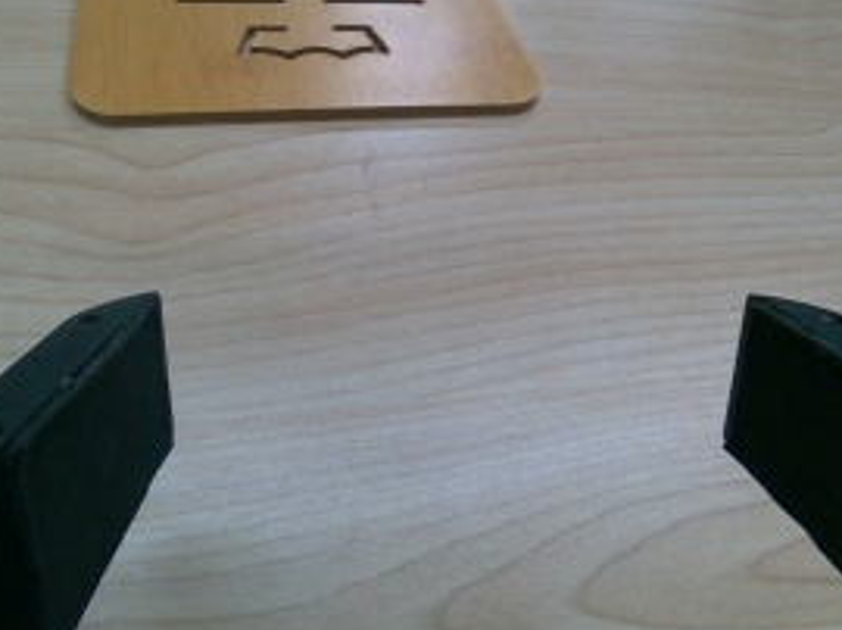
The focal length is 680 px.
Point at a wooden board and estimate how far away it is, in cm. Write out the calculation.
Pixel: (254, 14)
Opposite edges: (79, 17), (506, 17)
Apparent size = 506 - 79 = 427 px
Physical size: about 13.8 cm
Depth = focal length * physical size / apparent size = 680 * 13.8 / 427 = 22.0 cm
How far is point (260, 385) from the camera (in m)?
0.147
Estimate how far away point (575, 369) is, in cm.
16.0
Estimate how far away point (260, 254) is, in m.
0.167
